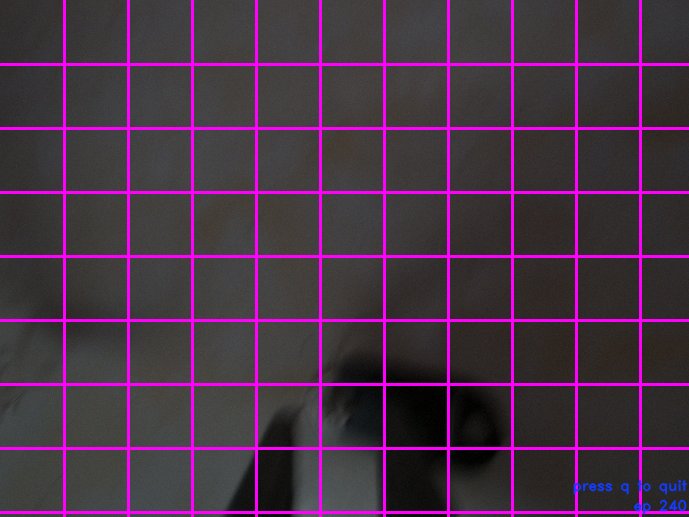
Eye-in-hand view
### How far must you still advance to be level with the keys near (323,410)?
2.2 cm

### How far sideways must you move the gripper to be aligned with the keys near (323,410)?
left by 0.3 cm

